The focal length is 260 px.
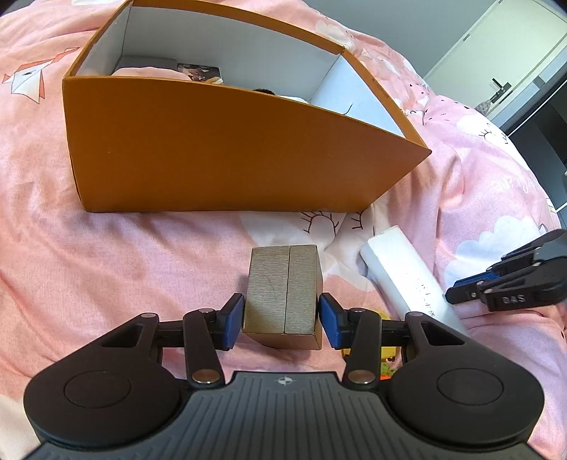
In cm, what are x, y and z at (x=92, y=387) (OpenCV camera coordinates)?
(-4.8, 3.7, 4.5)

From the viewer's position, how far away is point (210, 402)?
0.052m

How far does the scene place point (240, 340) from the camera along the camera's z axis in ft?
0.574

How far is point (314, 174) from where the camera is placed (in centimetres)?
21.6

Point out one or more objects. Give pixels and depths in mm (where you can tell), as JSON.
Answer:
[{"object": "small grey-brown box", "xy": [284, 294], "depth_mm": 151}, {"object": "white box", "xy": [407, 275], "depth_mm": 257}, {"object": "white door", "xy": [496, 52]}, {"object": "open orange cardboard box", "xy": [212, 151], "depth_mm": 159}]

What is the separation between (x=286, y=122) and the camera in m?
0.156

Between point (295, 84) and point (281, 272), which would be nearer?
point (281, 272)

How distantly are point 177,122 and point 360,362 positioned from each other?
14.3cm

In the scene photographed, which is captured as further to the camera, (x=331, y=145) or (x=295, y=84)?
(x=295, y=84)

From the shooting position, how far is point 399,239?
11.04 inches

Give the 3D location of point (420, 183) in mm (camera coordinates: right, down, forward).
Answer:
(154, -60, 270)

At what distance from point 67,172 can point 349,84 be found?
350 millimetres

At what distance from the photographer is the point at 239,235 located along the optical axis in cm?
22.0

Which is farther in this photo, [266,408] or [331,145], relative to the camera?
[331,145]

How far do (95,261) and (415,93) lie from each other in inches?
42.05

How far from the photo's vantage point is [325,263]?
261mm

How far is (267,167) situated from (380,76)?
2.681 ft

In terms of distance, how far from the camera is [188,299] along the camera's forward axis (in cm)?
17.3
